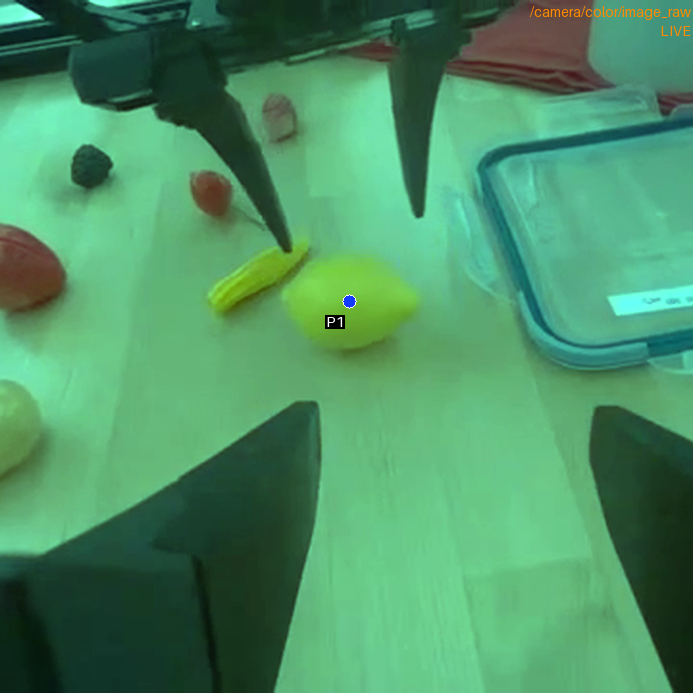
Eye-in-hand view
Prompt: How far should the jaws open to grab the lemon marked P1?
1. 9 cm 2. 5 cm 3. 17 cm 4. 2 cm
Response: 2

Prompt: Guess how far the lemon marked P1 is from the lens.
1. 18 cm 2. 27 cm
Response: 2

